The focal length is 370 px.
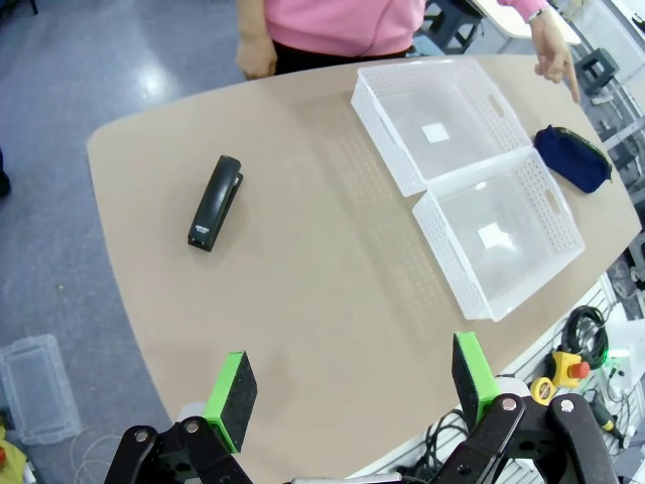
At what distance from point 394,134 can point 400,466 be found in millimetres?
556

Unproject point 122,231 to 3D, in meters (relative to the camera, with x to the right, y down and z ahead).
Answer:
(-0.269, -0.021, 0.437)

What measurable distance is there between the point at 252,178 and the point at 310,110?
0.16 metres

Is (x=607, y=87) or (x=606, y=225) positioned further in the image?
(x=607, y=87)

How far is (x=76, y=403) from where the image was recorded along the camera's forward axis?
1043 millimetres

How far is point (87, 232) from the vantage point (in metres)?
1.25

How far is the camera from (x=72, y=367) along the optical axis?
3.546 ft

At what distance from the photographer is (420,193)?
57.5 centimetres

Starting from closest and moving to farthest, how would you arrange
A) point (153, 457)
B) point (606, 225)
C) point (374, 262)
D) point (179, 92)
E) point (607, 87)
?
point (153, 457)
point (374, 262)
point (606, 225)
point (179, 92)
point (607, 87)

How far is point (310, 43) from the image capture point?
667 mm

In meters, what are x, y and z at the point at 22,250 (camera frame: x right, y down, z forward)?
(-1.244, 0.013, 1.142)

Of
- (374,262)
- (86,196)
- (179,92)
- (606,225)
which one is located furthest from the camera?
(179,92)

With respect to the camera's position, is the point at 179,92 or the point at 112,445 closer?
the point at 112,445

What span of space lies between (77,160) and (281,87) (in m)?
1.26

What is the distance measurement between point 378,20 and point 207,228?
53.9 cm

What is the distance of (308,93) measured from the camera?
0.58m

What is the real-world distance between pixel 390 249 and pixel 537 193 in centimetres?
33.8

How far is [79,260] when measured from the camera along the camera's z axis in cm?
120.6

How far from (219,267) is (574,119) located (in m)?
0.99

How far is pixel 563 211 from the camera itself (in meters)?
0.57

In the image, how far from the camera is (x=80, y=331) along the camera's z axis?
1132 millimetres

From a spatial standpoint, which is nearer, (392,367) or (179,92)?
(392,367)

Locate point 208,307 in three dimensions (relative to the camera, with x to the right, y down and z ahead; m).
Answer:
(-0.146, 0.075, 0.441)
